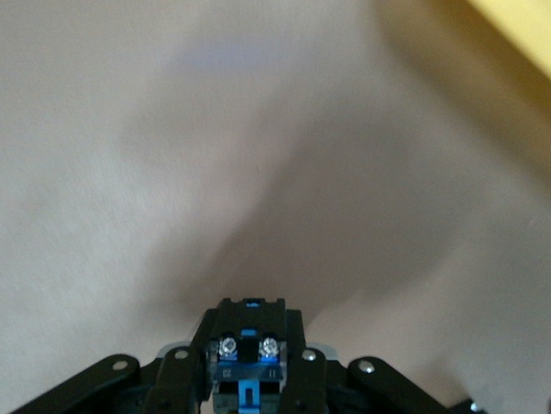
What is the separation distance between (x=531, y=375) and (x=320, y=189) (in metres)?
0.177

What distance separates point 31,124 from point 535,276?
0.264 metres

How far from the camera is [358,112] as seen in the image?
0.512ft

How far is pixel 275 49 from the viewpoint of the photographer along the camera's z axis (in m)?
0.146

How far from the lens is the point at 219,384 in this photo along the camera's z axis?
0.118 m

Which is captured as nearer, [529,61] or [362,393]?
[362,393]

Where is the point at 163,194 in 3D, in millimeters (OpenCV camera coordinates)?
(-51, -6, 149)

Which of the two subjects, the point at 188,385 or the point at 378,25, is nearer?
the point at 188,385

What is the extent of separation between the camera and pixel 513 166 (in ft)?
0.567

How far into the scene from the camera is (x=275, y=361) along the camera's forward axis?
117 mm

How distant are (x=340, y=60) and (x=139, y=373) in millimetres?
150

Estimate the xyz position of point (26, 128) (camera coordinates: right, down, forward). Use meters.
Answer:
(-0.103, -0.033, 0.136)

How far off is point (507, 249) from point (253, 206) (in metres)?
0.143

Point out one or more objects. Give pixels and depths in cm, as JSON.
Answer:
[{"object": "dark-bodied yellow button", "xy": [248, 346], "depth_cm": 11.7}]

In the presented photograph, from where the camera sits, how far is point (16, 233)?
14.2cm

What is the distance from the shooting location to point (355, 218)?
165 mm

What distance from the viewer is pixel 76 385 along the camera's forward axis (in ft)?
0.328

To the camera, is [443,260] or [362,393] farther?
[443,260]
